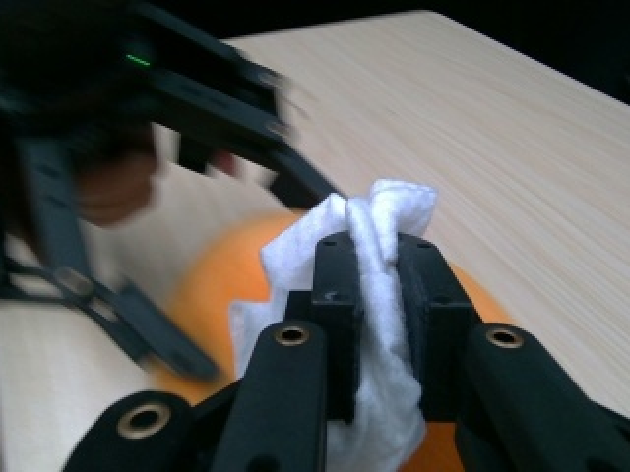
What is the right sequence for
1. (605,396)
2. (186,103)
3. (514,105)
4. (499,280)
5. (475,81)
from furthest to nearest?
(475,81) > (514,105) > (499,280) > (605,396) > (186,103)

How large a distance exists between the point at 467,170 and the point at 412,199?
25.2 cm

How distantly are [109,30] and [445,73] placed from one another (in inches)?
16.36

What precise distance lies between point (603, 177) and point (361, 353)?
14.50 inches

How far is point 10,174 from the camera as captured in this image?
160mm

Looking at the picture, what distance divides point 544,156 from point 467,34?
29.2 cm

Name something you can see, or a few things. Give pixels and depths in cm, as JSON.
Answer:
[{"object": "white wipe", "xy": [377, 286], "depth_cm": 9.0}]

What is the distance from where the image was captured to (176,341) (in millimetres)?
140

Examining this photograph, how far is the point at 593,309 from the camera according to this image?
0.257m

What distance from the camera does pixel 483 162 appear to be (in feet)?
1.193

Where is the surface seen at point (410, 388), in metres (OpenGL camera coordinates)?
(0.017, -0.028, -0.076)

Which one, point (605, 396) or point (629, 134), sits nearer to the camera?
point (605, 396)

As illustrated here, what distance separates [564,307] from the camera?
257 millimetres

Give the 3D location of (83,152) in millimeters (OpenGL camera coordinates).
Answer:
(-89, 32, -168)

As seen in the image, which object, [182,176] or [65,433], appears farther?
[182,176]

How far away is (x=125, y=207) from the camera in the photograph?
0.693 feet

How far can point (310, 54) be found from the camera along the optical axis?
0.503 metres

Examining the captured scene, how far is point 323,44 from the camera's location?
0.527m
